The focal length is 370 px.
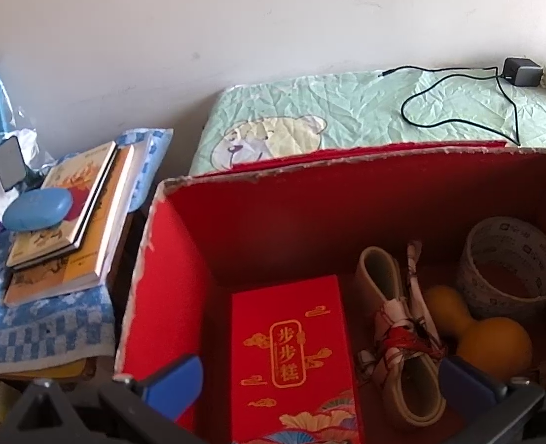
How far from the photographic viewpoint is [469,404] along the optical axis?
0.313 ft

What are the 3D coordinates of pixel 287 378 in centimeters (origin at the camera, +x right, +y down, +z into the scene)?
(0.8, 10.0, 22.2)

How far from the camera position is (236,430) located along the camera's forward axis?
0.204 m

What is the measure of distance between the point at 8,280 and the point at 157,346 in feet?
1.336

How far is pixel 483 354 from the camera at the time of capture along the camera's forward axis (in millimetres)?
198

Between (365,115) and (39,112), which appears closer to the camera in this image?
(365,115)

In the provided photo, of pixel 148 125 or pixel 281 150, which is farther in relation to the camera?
pixel 148 125

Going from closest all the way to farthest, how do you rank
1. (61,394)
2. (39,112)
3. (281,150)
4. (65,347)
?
(61,394) < (65,347) < (281,150) < (39,112)

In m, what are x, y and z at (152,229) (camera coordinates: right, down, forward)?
(-0.075, 0.003, 0.220)

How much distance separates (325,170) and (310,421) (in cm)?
15.8

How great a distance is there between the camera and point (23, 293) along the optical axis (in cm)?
41.0

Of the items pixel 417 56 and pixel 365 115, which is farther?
pixel 417 56

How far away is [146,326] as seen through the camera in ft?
0.633

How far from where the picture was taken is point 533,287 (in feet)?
0.844

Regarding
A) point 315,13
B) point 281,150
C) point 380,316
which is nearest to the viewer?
point 380,316

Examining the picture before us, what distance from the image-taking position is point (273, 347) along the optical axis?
0.238 m

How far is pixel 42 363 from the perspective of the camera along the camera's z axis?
344 millimetres

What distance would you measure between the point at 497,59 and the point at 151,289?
2.193 ft

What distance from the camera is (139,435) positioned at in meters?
0.069

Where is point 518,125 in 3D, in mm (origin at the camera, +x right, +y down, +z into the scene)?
(340, -150, 427)

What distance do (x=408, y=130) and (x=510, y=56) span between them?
0.321 m

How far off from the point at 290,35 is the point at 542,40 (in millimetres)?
463

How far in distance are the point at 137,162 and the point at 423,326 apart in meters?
0.467
